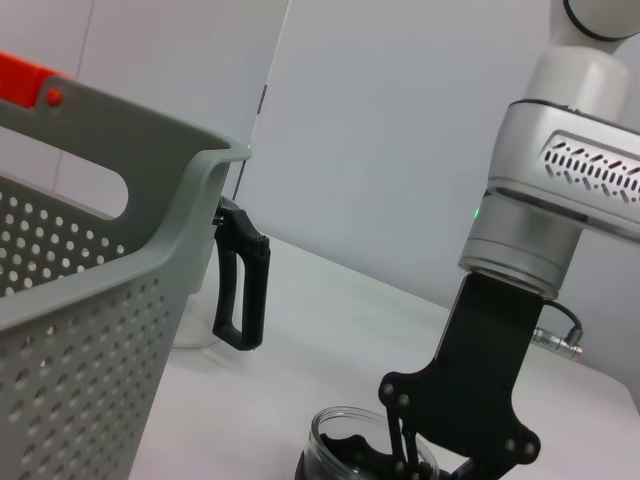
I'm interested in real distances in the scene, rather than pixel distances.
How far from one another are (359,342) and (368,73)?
0.403 meters

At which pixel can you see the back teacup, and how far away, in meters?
(365, 455), 0.366 meters

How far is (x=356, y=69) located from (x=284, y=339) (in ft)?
1.441

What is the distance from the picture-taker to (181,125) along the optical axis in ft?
0.977

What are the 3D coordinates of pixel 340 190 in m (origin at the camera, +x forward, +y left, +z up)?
(0.877, -0.039, 0.077)

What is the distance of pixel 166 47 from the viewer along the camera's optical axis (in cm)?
63.2

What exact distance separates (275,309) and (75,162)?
240 mm

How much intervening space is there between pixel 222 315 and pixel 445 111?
47.6cm

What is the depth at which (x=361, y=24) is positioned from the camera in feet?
2.734

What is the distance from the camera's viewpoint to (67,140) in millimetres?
323

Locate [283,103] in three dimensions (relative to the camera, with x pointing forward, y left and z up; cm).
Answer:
(88.0, 4.3, 20.3)

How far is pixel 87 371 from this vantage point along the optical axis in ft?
0.677

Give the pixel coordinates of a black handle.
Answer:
(241, 290)

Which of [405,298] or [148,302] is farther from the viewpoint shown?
[405,298]

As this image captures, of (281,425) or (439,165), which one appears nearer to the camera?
(281,425)

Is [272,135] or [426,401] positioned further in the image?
[272,135]

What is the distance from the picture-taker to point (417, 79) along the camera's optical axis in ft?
2.707

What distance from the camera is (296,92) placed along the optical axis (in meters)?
0.873

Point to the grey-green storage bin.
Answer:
(101, 301)

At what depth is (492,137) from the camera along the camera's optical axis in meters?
0.811
